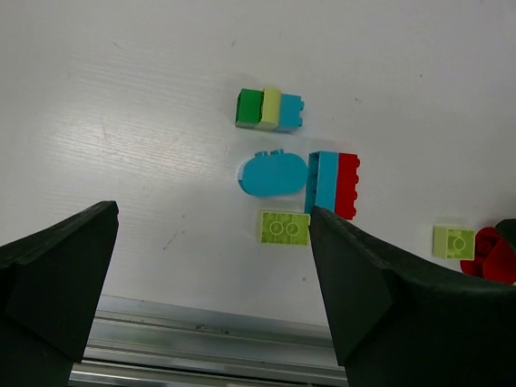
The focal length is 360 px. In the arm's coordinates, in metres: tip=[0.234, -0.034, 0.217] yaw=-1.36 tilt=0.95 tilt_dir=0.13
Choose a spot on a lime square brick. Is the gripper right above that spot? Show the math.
Lime square brick: pixel (454, 242)
Going straight down, the gripper lands at: (196, 202)
Error right in the image ~ 0.260 m
Error up in the image ~ -0.039 m
Image right, in the arm's axes = (cos(yaw), sin(yaw)) = (cos(-1.36), sin(-1.36)) = (0.209, -0.978)
Image up, in the arm's axes = (-sin(yaw), cos(yaw)) = (0.978, 0.209)
Move = error right * image right + error up * image up = 0.260 * (0.209, -0.978) + (-0.039) * (0.978, 0.209) = (0.016, -0.262) m
New position = tip + move = (0.234, -0.034) + (0.016, -0.262) = (0.250, -0.296) m
Length of the move = sqrt(0.016**2 + (-0.262)**2) = 0.262 m
Lined up (within 0.02 m)? 0.262 >= 0.02, so no
